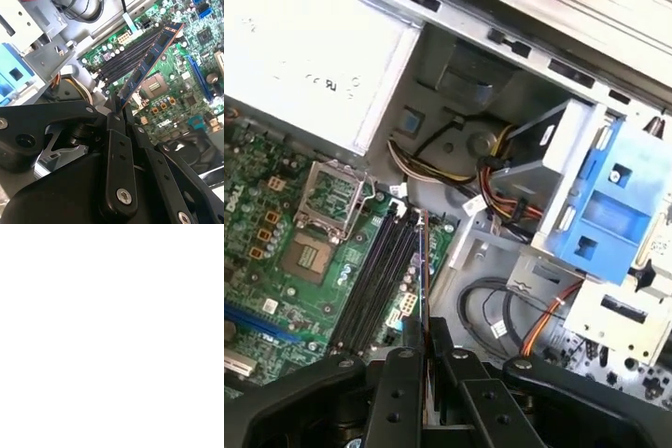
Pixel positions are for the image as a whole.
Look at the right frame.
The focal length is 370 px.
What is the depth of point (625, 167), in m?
0.201
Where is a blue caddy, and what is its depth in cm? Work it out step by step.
Position in the image: (604, 204)
Edges: (581, 269), (646, 132)
Apparent span = sqrt((646 - 581)^2 + (269 - 132)^2) = 152 px
Actual span: about 8.2 cm
Distance = focal length * actual span / apparent span = 370 * 8.2 / 152 = 20.0 cm
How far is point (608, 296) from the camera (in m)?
0.213
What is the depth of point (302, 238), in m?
0.346
